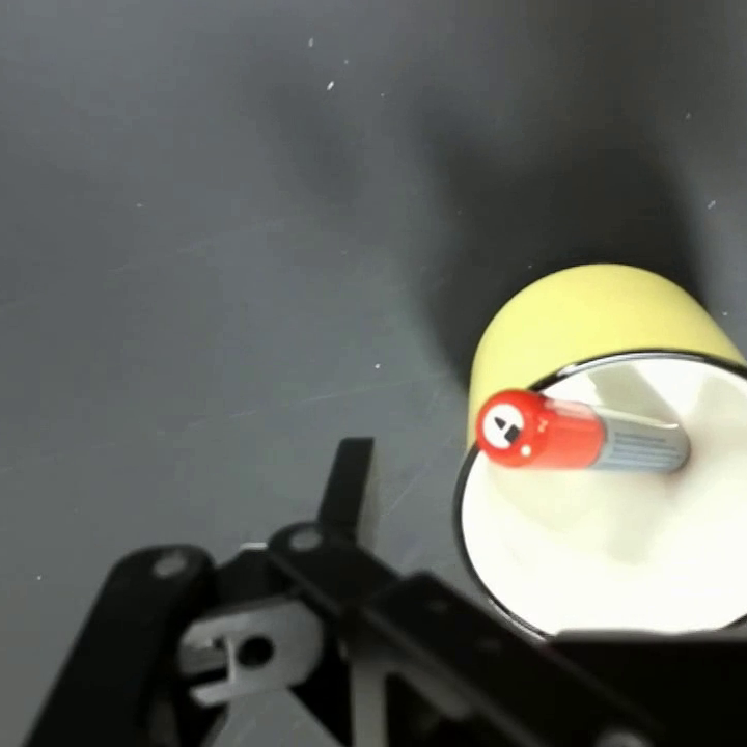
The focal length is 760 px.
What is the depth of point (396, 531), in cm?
31.0
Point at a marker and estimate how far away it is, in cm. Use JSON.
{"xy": [537, 432], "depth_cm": 16.1}
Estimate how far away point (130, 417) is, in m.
0.290
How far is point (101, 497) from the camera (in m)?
0.308
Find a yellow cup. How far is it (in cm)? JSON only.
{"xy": [592, 312], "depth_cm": 21.0}
